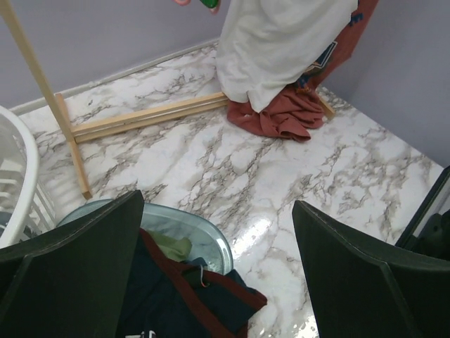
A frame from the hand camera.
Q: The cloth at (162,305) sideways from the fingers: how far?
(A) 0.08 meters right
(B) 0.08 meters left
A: (B)
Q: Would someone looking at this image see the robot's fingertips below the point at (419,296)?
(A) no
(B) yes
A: (A)
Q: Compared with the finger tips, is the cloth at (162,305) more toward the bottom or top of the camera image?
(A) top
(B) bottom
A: (B)
